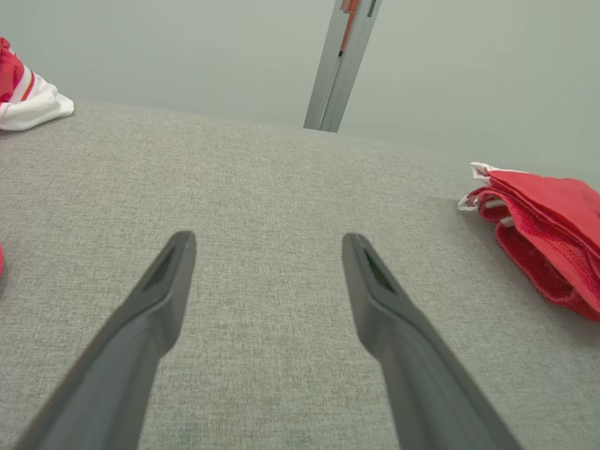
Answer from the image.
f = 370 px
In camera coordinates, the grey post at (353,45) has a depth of 67.8 cm.
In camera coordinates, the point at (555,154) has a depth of 90.2 cm.
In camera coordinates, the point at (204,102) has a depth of 69.0 cm.
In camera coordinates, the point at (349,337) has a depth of 20.3 cm.
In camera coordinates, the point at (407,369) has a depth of 6.8 cm.
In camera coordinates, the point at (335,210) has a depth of 29.2 cm.
